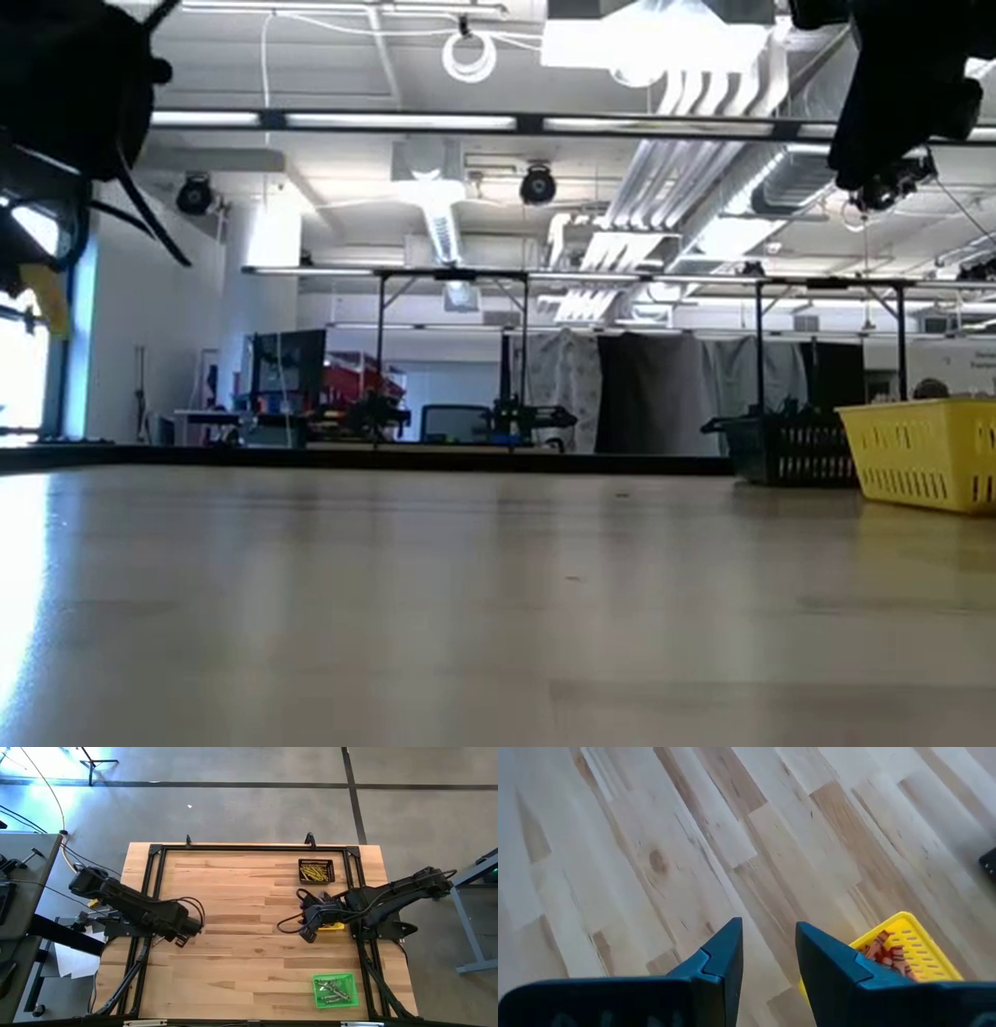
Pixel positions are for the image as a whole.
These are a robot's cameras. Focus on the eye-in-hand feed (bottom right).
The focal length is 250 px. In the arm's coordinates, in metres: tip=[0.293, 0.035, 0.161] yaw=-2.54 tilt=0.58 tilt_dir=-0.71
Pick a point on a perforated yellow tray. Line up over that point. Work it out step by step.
Perforated yellow tray: pixel (895, 951)
Where the gripper would land: (787, 934)
Error right in the picture ≈ 0.102 m
Error up in the picture ≈ -0.016 m
Picture right, in the arm's axes = (cos(yaw), sin(yaw)) = (cos(-2.54), sin(-2.54)) = (-0.824, -0.566)
Picture up, in the arm's axes = (-sin(yaw), cos(yaw)) = (0.566, -0.824)
Move = error right * picture right + error up * picture up = 0.102 * (-0.824, -0.566) + (-0.016) * (0.566, -0.824) = (-0.093, -0.045) m
New position = tip + move = (0.293, 0.035) + (-0.093, -0.045) = (0.200, -0.010) m
Distance to move = sqrt((-0.093)^2 + (-0.045)^2) = 0.103 m
Lined up before the move (within 0.02 m)? 0.103 >= 0.02, so no
